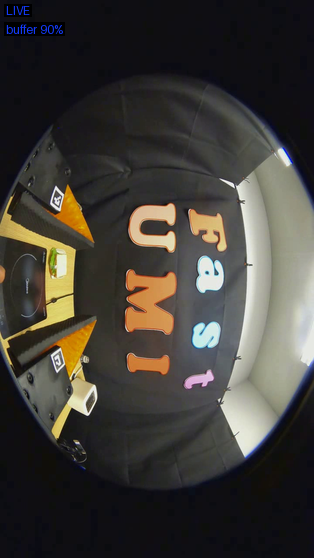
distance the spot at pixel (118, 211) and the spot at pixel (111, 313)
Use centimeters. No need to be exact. 63 cm
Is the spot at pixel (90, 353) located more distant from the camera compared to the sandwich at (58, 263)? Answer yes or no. yes
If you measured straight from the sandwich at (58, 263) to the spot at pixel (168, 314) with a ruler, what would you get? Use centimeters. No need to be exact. 71 cm
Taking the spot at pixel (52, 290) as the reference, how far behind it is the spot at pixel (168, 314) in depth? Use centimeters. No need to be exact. 29 cm
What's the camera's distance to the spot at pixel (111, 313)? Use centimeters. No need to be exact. 76 cm
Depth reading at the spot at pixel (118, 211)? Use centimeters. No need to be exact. 78 cm
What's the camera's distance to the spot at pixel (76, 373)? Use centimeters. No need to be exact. 55 cm
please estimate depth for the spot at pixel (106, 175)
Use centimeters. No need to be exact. 65 cm
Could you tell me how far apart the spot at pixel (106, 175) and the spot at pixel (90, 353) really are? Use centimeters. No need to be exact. 118 cm
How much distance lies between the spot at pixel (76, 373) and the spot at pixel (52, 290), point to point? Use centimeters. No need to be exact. 52 cm
